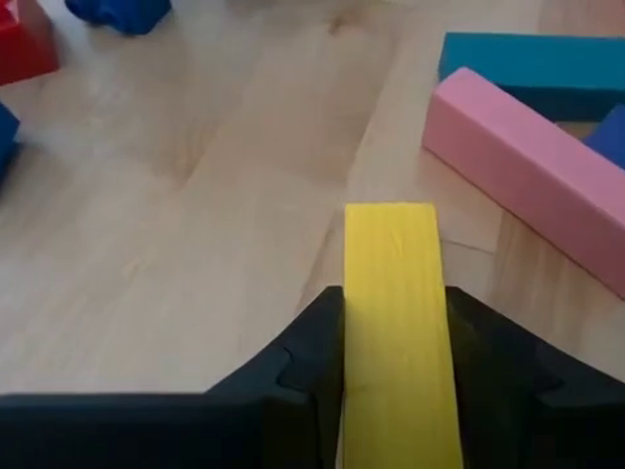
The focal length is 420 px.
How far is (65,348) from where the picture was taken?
0.362ft

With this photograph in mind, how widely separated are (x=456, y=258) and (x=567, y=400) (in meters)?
0.060

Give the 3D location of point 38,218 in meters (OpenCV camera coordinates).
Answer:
(-0.079, -0.005, 0.128)

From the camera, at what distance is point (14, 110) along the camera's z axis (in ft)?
0.486

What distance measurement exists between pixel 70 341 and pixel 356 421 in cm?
7.6

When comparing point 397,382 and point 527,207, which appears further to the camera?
point 527,207

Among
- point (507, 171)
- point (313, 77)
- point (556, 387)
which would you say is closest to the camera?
point (556, 387)

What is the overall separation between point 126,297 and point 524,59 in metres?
0.131

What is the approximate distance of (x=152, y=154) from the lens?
13.5cm

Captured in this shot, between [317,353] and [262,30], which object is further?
[262,30]

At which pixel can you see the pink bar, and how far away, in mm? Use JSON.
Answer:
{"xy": [565, 179], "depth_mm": 95}

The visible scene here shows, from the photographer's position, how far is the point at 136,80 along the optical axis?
0.488 ft

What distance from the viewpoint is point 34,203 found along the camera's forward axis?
13.1 cm

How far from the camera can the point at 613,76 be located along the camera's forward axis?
11.5 cm

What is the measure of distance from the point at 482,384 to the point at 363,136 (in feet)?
0.271

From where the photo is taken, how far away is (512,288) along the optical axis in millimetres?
105

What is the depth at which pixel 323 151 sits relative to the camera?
12.9cm

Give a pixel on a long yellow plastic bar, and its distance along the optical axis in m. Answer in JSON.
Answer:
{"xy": [391, 325], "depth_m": 0.089}

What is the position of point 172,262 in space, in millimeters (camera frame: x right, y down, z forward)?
(-38, 8, 118)
